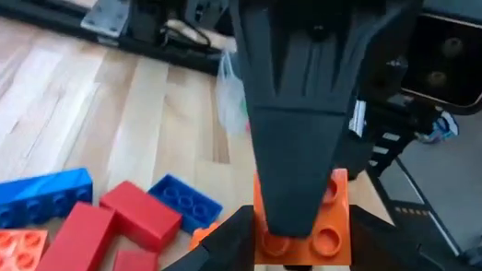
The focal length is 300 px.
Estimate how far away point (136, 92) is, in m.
0.398
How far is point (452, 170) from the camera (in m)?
2.604
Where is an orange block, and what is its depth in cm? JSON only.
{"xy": [15, 248], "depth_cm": 19.8}
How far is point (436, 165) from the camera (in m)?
2.533
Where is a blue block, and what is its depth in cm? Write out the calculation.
Pixel: (31, 199)
Endpoints: (36, 177), (44, 222)
Size in the image = sqrt((44 - 36)^2 + (222 - 177)^2) = 46 px
Physical size ≈ 3.6 cm
Depth = focal length * physical size / size in the image = 300 * 3.6 / 46 = 23.5 cm
